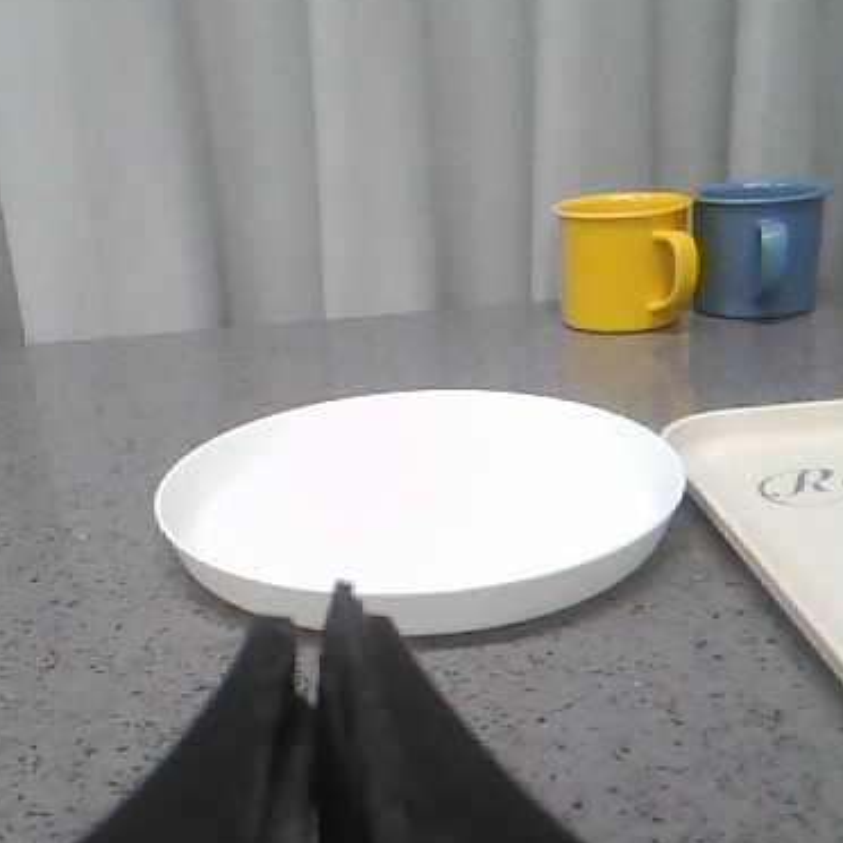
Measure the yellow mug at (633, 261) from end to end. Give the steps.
Real span: about 7.6 cm
Opposite edges: (563, 267), (696, 256)
Apparent span = sqrt((696 - 563)^2 + (267 - 256)^2) = 133 px
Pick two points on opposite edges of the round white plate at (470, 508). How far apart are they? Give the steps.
Real span: about 17.3 cm
Opposite edges: (155, 512), (671, 512)
Apparent span = 671 - 155 = 516 px
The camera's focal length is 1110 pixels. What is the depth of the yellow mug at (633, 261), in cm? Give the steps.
Distance = focal length * real span / apparent span = 1110 * 7.6 / 133 = 63.4 cm
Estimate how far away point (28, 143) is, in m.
0.682
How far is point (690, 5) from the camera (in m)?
0.679
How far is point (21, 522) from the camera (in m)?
0.442
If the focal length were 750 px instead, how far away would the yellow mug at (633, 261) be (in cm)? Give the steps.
Distance = focal length * real span / apparent span = 750 * 7.6 / 133 = 42.9 cm
